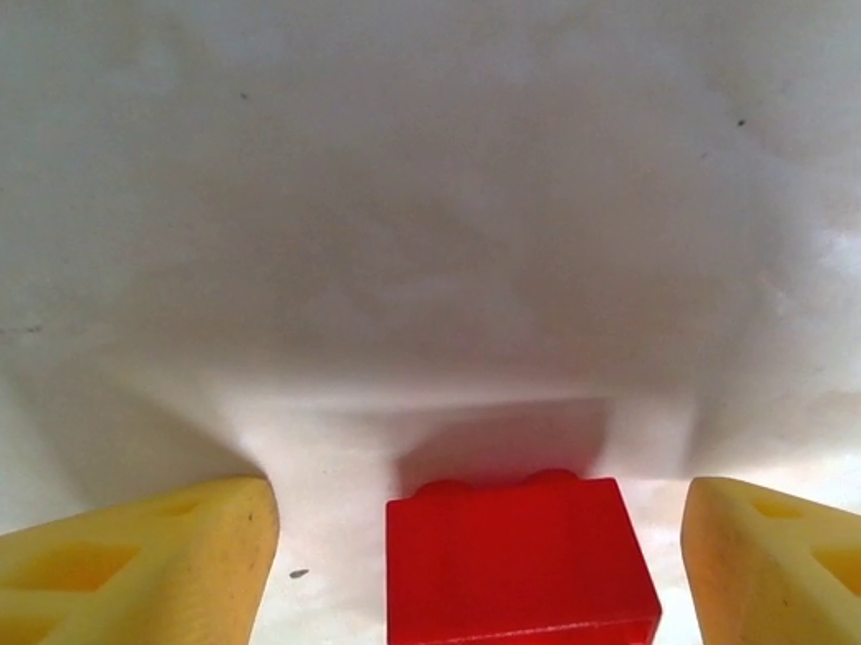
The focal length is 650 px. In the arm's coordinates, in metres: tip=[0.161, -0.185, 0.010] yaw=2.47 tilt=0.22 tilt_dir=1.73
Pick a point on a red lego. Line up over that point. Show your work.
Red lego: pixel (529, 568)
Spot straight below the gripper: (477, 497)
Gap right in the picture ≈ 0.004 m
Gap up in the picture ≈ 0.007 m (measured parallel to the ground, though from here the point appears below the landing spot)
Picture right, in the arm's axes = (cos(yaw), sin(yaw)) = (cos(2.47), sin(2.47)) = (-0.783, 0.622)
Picture up, in the arm's axes = (-sin(yaw), cos(yaw)) = (-0.622, -0.783)
Move = gap right * picture right + gap up * picture up = 0.004 * (-0.783, 0.622) + 0.007 * (-0.622, -0.783) = (-0.007, -0.003) m
Target = tip + move = (0.161, -0.185) + (-0.007, -0.003) = (0.154, -0.188) m
Distance to move = sqrt((-0.007)^2 + (-0.003)^2) = 0.008 m
Lined up before the move (within 0.02 m)? 0.008 < 0.02, so yes
